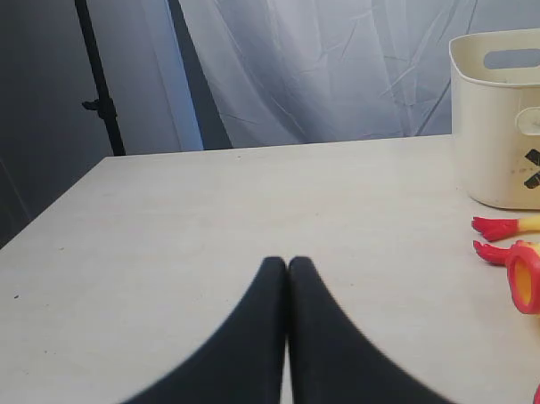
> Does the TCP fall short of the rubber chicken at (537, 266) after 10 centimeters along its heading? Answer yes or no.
Yes.
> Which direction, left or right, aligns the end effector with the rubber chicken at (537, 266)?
Right.
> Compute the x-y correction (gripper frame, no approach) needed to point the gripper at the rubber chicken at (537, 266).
16.7 centimeters to the right; 9.1 centimeters down.
